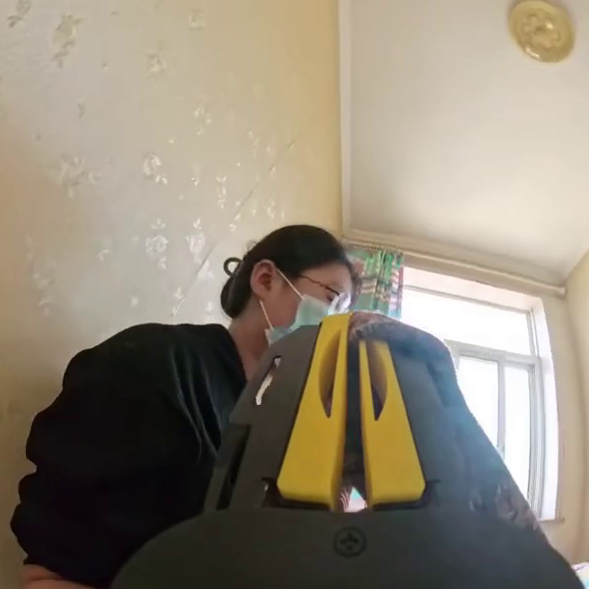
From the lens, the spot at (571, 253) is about 5.9ft away.
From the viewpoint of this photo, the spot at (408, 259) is 8.8ft away.
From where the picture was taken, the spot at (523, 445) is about 5.3ft away.
